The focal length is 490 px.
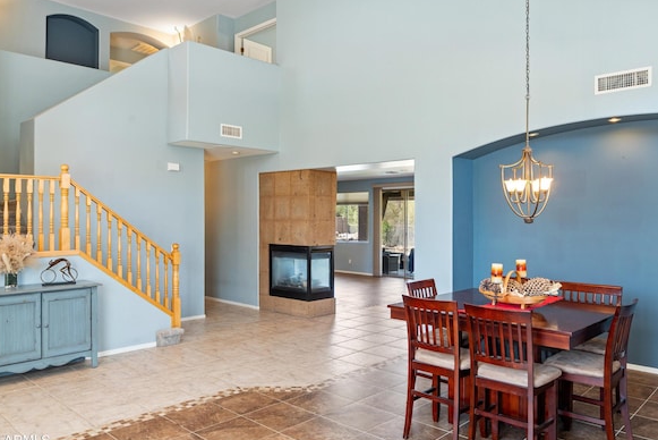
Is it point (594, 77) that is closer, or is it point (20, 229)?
point (594, 77)

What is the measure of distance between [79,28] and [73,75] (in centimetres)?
184

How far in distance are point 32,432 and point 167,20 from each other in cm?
827

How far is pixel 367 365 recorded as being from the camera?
17.0 feet

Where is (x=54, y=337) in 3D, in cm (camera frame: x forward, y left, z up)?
(478, 269, -115)

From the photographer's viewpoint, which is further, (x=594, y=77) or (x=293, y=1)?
(x=293, y=1)

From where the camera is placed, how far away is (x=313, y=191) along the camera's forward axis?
771 centimetres

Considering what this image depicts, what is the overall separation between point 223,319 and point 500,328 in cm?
529

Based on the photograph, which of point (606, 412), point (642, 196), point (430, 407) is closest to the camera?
point (606, 412)

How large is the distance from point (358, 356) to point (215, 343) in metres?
1.82

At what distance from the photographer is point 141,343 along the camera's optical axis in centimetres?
575

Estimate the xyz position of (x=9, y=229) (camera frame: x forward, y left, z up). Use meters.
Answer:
(5.91, 3.88, -0.12)

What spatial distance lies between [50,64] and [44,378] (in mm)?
5287

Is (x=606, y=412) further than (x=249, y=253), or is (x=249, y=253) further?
(x=249, y=253)

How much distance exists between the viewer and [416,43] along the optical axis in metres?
6.20

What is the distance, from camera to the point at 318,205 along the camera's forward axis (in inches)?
307

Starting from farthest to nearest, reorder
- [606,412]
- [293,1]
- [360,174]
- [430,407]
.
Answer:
[360,174]
[293,1]
[430,407]
[606,412]

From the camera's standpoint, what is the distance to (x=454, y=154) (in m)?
5.79

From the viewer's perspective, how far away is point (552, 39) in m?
5.01

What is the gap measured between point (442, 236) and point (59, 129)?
16.5 ft

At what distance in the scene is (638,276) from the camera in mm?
4949

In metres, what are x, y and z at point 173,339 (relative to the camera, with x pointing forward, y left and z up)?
(5.94, 1.90, -1.46)

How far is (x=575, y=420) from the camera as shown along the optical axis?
3693 millimetres
